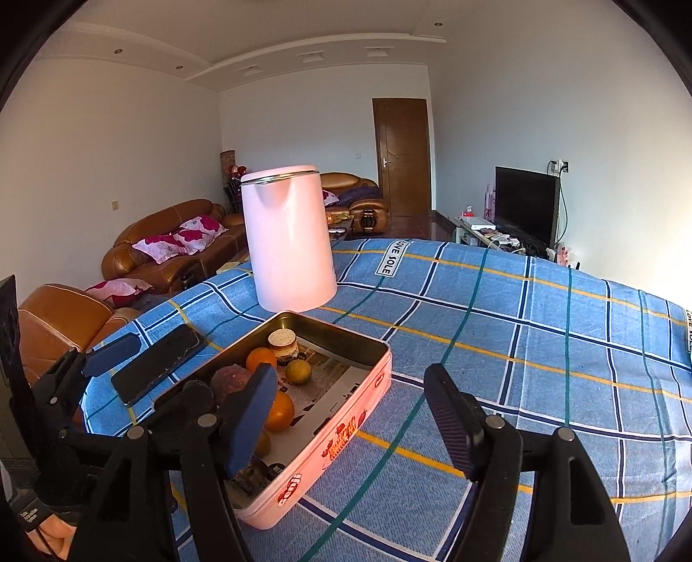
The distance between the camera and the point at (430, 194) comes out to 410 centimeters.
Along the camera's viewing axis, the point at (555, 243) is 127 centimeters out.
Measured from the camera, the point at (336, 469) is 18 centimeters away.
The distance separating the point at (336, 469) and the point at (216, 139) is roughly 477 centimeters.
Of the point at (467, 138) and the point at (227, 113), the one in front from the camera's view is the point at (467, 138).
